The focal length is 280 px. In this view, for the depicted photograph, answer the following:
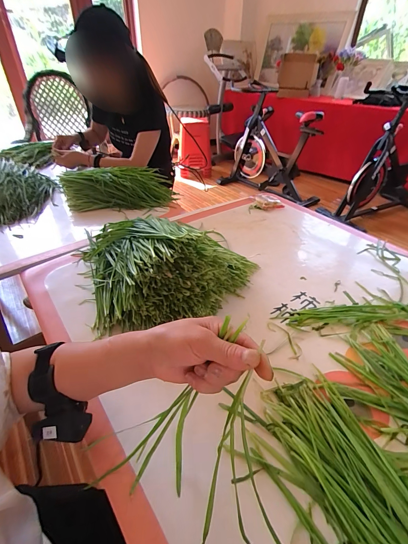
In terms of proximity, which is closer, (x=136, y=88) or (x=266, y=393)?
(x=266, y=393)

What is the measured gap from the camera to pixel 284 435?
34.2cm

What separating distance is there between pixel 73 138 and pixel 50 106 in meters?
1.072

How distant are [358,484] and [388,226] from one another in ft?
8.212

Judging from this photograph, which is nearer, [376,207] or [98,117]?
[98,117]

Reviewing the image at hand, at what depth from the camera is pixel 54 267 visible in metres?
0.622

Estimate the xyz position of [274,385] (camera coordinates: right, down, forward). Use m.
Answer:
(0.102, 0.164, 0.400)

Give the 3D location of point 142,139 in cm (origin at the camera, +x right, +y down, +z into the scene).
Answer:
(-23.8, -50.9, 107.9)

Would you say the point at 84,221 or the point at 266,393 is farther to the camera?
the point at 84,221

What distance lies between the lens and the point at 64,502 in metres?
0.389

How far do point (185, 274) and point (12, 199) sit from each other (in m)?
0.669

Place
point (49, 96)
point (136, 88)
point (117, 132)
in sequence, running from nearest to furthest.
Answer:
point (136, 88)
point (117, 132)
point (49, 96)

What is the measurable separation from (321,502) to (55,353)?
337 millimetres

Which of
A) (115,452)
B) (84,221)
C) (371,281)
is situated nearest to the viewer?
(115,452)

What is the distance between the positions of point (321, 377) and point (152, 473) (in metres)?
0.261

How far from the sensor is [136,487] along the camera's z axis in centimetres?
30.3

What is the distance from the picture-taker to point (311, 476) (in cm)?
31.0

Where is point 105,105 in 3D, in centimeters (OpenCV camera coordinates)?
(-40.7, -68.6, 116.2)

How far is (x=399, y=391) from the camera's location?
0.394m

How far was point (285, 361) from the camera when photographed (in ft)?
1.430

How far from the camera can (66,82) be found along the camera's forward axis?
1.891 metres

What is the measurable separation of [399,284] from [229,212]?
474mm

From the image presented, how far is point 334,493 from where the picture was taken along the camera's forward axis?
0.292 meters
